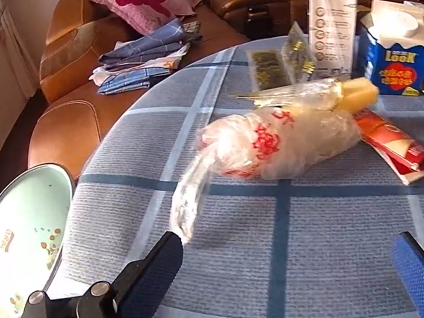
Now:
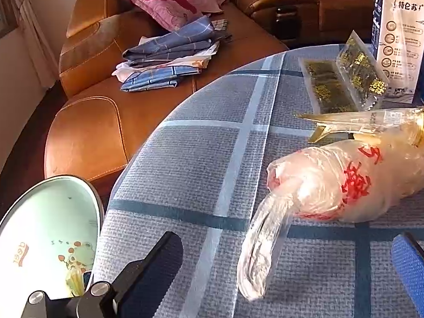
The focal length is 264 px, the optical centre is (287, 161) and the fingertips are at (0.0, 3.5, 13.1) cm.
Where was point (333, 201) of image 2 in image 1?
[247, 157]
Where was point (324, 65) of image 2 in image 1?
[269, 54]
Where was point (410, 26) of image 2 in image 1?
[339, 10]
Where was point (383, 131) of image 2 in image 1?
[300, 100]
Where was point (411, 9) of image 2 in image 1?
out of view
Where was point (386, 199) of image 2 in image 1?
[300, 156]
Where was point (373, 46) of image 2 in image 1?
[307, 32]
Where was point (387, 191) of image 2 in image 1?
[302, 150]
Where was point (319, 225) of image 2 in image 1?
[244, 184]
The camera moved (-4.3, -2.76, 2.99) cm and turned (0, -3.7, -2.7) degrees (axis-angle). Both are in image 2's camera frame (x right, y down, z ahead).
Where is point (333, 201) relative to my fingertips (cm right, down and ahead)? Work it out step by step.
In image 1: (247, 157)
Lens distortion: small
Without the rotation = (247, 157) rotated by (0, 3.7, 2.7) degrees = (265, 156)
Shift in x = 265 - 333 = -68 px
Pixels from centre = 265 - 287 = -22 px
Depth = (focal length * move right - pixels from centre * move ahead) / shift = (264 * (-4.3) - (-22) * 2.99) / (-68) = (-1135.2 - (-65.78)) / (-68) = -1069.42 / (-68) = 15.7 cm
Right of the camera = (x - centre x) * depth / focal length = (333 - 287) * 15.7 / 264 = 2.7 cm
Down from the camera = (y - centre y) * depth / focal length = (201 - 161) * 15.7 / 264 = 2.4 cm
From the fingertips = (right, down, depth) - fingertips = (2.7, 2.4, 15.7) - (0.0, 3.5, 13.1) = (2.7, -1.1, 2.6) cm
Between the fingers? no
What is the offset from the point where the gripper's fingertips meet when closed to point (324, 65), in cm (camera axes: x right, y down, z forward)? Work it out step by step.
In image 1: (269, 54)
Lens distortion: too large to triangulate
Estimated depth: about 32.3 cm
Right of the camera: about 4.9 cm
Down from the camera: about -12.5 cm
From the fingertips = (right, down, depth) - fingertips = (4.9, -12.5, 32.3) - (0.0, 3.5, 13.1) = (4.9, -16.0, 19.2) cm
Between the fingers? no
